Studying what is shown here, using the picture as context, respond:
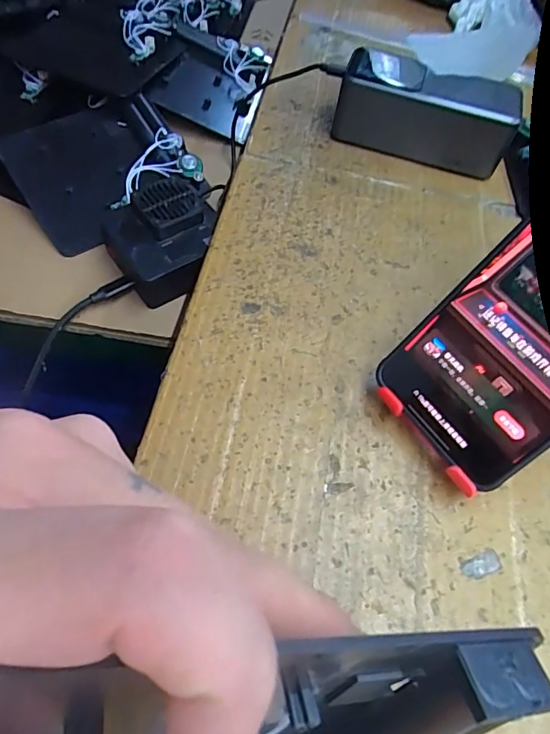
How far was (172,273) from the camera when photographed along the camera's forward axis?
1.065 feet

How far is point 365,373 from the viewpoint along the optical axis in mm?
264

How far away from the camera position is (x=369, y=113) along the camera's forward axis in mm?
354

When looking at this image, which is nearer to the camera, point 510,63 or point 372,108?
point 372,108

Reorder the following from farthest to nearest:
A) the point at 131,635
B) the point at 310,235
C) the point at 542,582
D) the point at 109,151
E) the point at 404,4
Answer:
1. the point at 404,4
2. the point at 109,151
3. the point at 310,235
4. the point at 542,582
5. the point at 131,635

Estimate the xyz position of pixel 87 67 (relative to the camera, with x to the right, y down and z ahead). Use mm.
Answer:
(-159, -254, 405)

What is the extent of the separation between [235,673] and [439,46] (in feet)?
1.367

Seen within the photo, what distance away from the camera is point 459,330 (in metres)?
0.222

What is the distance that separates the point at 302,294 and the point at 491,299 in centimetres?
11.1

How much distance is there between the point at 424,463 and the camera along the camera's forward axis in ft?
0.779

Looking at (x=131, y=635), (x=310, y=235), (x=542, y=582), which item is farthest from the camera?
(x=310, y=235)

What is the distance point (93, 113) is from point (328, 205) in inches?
9.04

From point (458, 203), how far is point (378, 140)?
0.078 metres

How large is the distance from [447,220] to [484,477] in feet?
0.668

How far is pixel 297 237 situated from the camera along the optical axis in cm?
31.6

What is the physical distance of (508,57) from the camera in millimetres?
417

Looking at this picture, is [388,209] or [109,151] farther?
[109,151]

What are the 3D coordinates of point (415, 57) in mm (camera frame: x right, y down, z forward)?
(101, -223, 345)

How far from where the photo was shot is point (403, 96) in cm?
33.4

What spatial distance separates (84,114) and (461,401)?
382 mm

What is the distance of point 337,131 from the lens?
0.373m

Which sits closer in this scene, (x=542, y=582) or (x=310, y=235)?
(x=542, y=582)

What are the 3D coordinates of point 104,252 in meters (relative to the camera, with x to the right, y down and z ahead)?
(-0.130, -0.087, 0.364)
